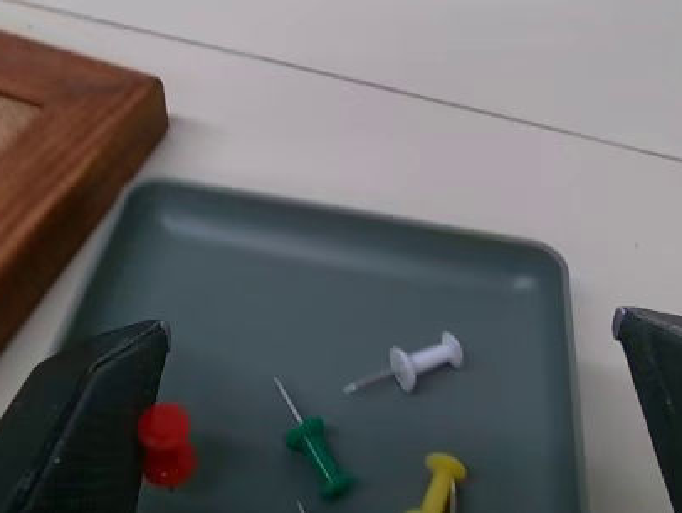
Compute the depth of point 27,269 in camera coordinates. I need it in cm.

The camera is 12.5 centimetres from point 27,269.

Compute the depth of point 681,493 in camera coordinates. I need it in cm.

The camera is 8.4 centimetres from point 681,493.

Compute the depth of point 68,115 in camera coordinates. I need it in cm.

The camera is 14.6 centimetres from point 68,115.

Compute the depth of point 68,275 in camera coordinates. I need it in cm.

The camera is 13.7 centimetres from point 68,275.

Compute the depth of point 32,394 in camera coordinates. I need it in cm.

The camera is 7.1 centimetres from point 32,394.

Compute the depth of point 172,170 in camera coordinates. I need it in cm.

The camera is 16.2 centimetres from point 172,170.

